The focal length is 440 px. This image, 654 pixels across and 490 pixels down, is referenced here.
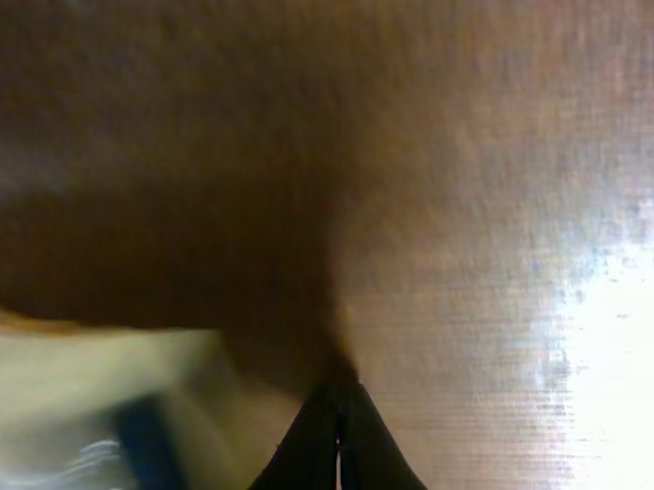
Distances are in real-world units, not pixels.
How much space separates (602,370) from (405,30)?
0.238 feet

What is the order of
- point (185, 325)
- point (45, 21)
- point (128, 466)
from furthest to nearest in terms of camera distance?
point (128, 466) > point (185, 325) > point (45, 21)

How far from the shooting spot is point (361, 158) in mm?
75

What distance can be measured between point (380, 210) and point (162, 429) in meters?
0.080

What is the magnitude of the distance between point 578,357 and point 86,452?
12.5cm

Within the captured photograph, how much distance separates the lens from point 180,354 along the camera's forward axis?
0.099 metres

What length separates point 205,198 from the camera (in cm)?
8.3

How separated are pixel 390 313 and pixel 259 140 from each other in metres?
0.041

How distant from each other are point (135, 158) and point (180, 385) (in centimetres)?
5.3

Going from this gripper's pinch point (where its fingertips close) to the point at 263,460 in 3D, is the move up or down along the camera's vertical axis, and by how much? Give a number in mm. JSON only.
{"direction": "down", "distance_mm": 19}

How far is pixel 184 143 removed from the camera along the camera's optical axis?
79mm

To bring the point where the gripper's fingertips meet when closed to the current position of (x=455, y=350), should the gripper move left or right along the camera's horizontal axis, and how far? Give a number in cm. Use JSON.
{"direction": "right", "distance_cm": 2.4}

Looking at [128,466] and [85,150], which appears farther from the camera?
[128,466]

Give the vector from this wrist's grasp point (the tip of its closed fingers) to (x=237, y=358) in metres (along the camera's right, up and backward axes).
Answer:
(-0.022, 0.009, -0.003)

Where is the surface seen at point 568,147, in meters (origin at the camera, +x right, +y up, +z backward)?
(0.038, 0.015, -0.068)

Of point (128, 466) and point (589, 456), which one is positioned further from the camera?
point (128, 466)

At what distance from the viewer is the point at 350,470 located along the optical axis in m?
0.063

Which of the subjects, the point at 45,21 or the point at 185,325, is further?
the point at 185,325

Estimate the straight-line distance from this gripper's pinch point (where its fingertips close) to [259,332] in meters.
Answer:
0.023

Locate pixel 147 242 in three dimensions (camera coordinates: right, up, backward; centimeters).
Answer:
(-3.6, 0.0, -8.9)

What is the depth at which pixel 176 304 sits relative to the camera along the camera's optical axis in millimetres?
95

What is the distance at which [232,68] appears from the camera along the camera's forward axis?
72 millimetres

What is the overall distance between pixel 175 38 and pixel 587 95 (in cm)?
6.5

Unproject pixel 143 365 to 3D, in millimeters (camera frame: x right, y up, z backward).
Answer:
(-42, -28, -102)

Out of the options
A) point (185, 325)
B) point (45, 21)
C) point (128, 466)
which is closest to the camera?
point (45, 21)

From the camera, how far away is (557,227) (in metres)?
0.074

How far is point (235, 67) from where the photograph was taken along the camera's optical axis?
7.2cm
